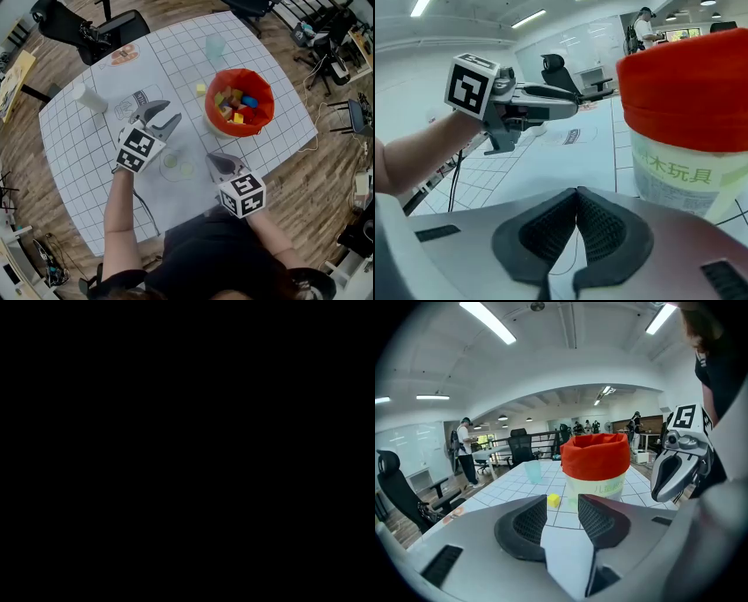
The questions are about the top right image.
**Would you say the container at column 686, row 176 lies more than 7 in from where the camera is? Write 1 for yes and 0 for no.**
0

**Pixel column 492, row 81 — depth?**
5.5 in

**What's the distance between pixel column 581, row 123 and the container at column 686, row 176?**
17.1 in

**distance camera pixel column 498, row 31**
130.3 in

